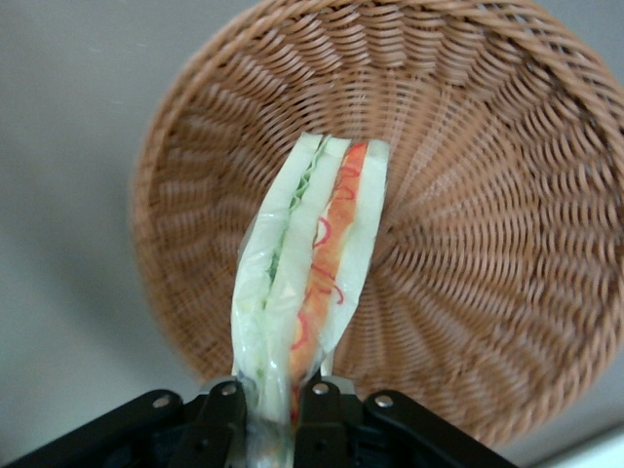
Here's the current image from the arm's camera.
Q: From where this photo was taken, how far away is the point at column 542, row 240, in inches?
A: 9.3
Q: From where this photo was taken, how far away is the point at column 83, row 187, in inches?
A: 11.6
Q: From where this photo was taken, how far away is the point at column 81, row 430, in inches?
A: 3.8
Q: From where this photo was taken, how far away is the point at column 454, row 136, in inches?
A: 9.0
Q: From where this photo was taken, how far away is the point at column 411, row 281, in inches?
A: 10.1
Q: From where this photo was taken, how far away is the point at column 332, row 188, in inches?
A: 6.8
